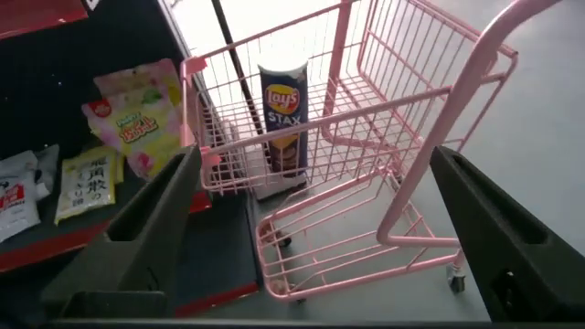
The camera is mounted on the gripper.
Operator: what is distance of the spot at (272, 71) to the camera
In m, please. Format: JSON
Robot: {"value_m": 0.381}
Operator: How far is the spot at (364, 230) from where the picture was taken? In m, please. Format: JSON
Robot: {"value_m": 1.099}
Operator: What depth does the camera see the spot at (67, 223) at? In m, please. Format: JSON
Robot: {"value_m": 0.646}
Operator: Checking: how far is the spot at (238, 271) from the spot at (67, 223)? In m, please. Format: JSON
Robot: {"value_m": 0.465}
